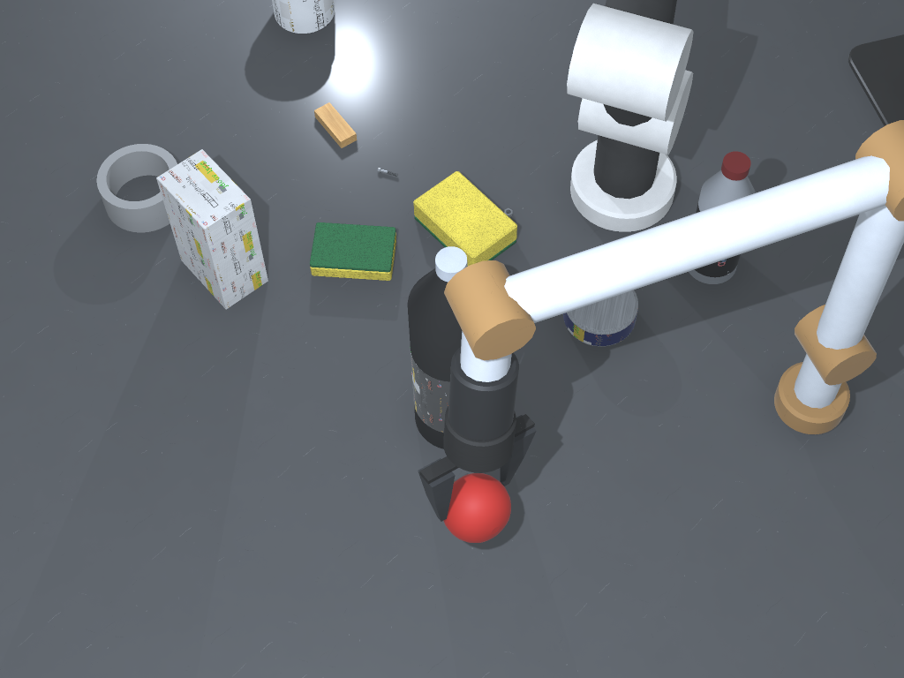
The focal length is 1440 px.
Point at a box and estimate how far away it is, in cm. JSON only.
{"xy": [214, 228], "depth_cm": 156.1}
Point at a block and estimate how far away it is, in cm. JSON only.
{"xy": [335, 124], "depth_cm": 181.6}
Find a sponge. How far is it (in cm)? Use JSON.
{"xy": [353, 251], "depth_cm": 170.1}
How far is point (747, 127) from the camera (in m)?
1.824
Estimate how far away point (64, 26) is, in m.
1.924
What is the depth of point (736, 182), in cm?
156.1
